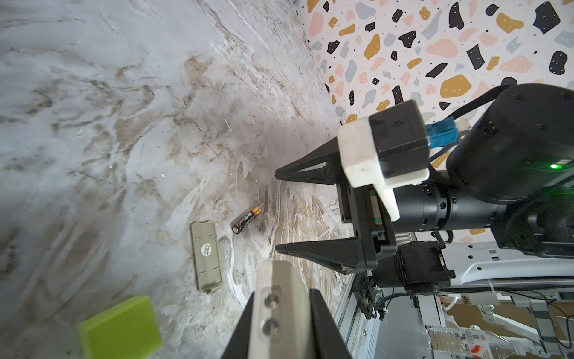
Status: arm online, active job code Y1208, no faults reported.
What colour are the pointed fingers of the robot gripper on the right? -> Black
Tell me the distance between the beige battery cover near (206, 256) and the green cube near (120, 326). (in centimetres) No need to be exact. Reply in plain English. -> I get 8 cm.
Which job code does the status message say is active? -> Y1208
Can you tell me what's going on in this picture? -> A black robot arm with a two-fingered gripper reaches over a marble-patterned table holding a few small objects, seen from a camera on another gripper.
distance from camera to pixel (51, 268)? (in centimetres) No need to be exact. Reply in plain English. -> Depth: 12 cm.
